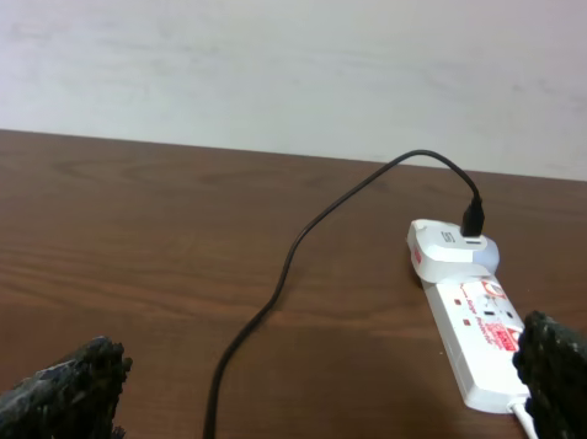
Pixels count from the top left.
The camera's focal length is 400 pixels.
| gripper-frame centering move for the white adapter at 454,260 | right by 12.3 centimetres / down by 10.1 centimetres |
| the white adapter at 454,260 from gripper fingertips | 26.9 centimetres |
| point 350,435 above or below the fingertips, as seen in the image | below |
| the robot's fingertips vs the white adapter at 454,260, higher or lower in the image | lower |
